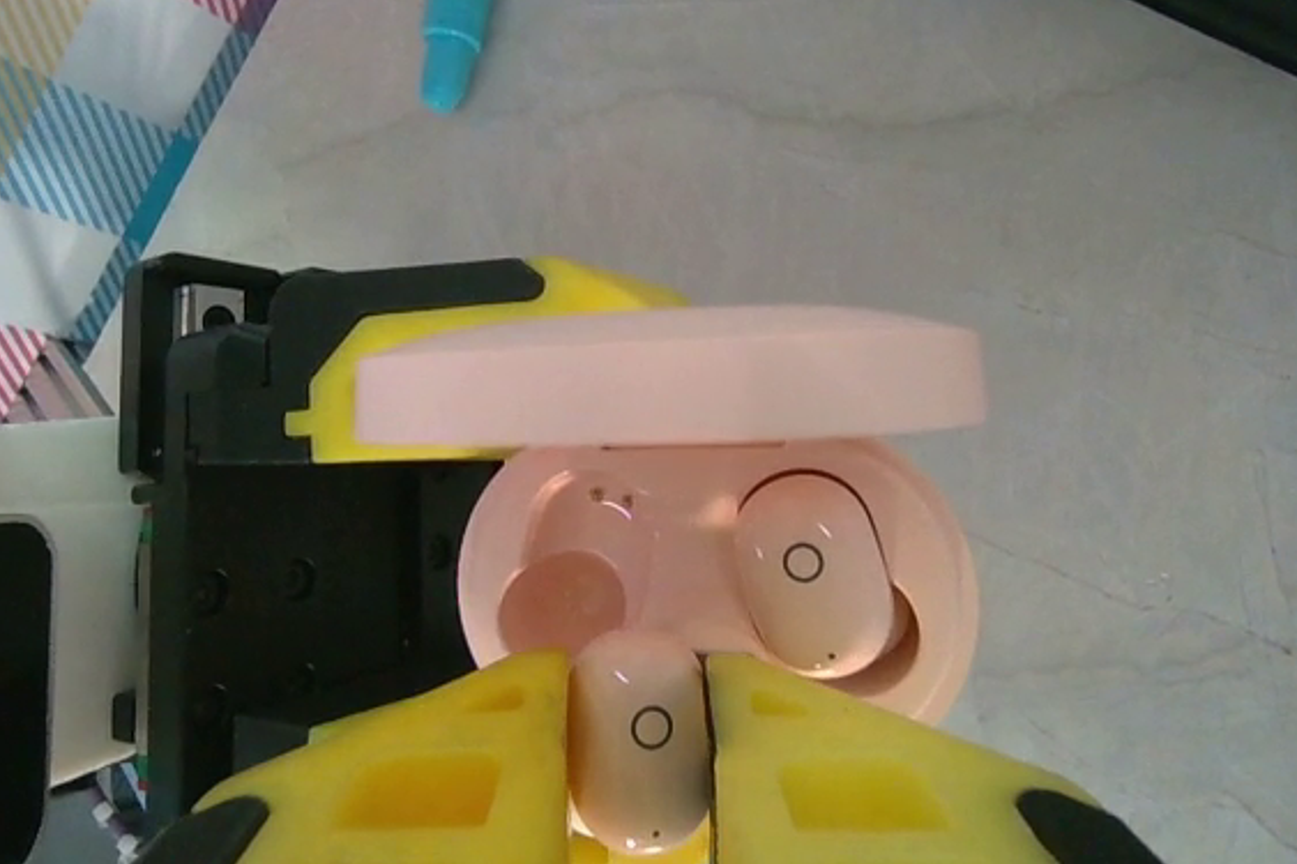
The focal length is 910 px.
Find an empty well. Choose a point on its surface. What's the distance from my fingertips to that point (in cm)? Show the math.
Where the fingertips would meet: at (639, 701), depth: about 9.3 cm
Empty well: at (565, 600), depth: about 10.6 cm
Ahead = object depth - fingertip depth = 10.6 - 9.3 = 1.3 cm
Right of the fingertips: about -0.8 cm
Down from the fingertips: about -0.7 cm
Total distance = sqrt(ahead^2 + right^2 + down^2) = sqrt(1.3^2 + (-0.8)^2 + (-0.7)^2) = 1.7 cm
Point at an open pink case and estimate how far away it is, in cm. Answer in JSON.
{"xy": [943, 614], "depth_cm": 9.5}
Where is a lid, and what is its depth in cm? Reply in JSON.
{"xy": [671, 376], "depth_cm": 6.8}
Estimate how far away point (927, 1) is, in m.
0.36
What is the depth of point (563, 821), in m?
0.07
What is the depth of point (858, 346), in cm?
6.8
